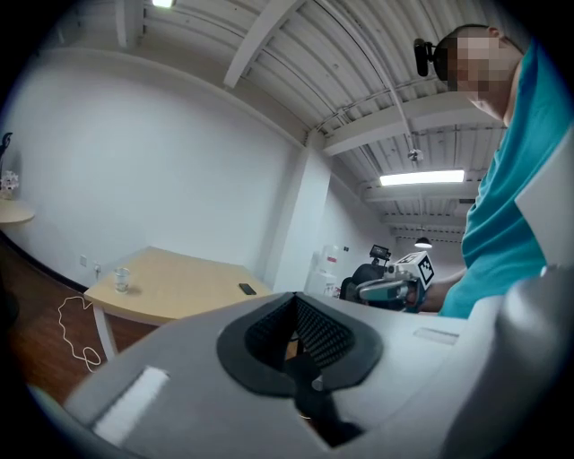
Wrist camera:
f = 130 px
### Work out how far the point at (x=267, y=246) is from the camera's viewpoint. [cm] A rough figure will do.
170 cm.

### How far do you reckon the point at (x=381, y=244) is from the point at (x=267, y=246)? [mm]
Just about 4122 mm.

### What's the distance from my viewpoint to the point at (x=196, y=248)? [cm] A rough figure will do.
About 122 cm from the camera.

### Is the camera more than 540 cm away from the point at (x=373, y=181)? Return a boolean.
False

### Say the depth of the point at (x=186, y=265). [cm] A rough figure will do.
90 cm or so.

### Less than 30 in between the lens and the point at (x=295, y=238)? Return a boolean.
False

